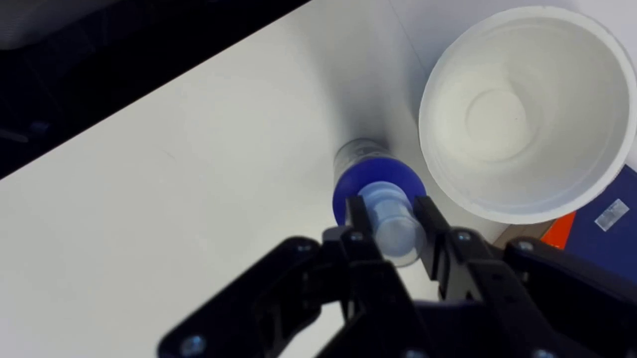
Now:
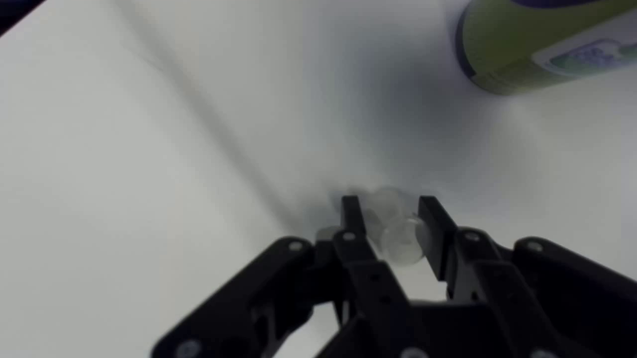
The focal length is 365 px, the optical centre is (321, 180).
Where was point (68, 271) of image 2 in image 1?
[108, 257]
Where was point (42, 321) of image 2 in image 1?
[90, 283]
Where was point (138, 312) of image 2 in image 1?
[147, 283]
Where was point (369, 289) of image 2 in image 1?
on the gripper
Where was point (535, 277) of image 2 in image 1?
on the gripper
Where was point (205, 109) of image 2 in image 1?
[194, 179]
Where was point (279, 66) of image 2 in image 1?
[237, 162]
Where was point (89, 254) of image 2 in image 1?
[122, 249]
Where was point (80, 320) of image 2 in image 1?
[113, 285]
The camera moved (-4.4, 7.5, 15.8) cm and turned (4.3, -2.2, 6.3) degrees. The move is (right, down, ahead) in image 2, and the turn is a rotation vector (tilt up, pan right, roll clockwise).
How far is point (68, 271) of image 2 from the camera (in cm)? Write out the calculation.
Match in image 1: (108, 257)
Lens distortion: small
Corrected for the turn = (108, 257) rotated by (-4.3, 2.2, -6.3) degrees = (133, 306)
Parallax in x = 133 - 68 = 65 px
Pixels from centre = 133 - 321 = -188 px
Depth = (focal length * move right - pixels from centre * move ahead) / parallax = (365 * (-4.4) - (-188) * 15.8) / 65 = (-1606 - (-2970.4)) / 65 = 1364.4 / 65 = 21.0 cm
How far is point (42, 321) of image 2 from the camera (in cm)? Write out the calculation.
Match in image 1: (90, 283)
Lens distortion: small
Corrected for the turn = (90, 283) rotated by (-4.3, 2.2, -6.3) degrees = (117, 335)
Parallax in x = 117 - 42 = 75 px
Pixels from centre = 117 - 321 = -204 px
Depth = (focal length * move right - pixels from centre * move ahead) / parallax = (365 * (-4.4) - (-204) * 15.8) / 75 = (-1606 - (-3223.2)) / 75 = 1617.2 / 75 = 21.6 cm
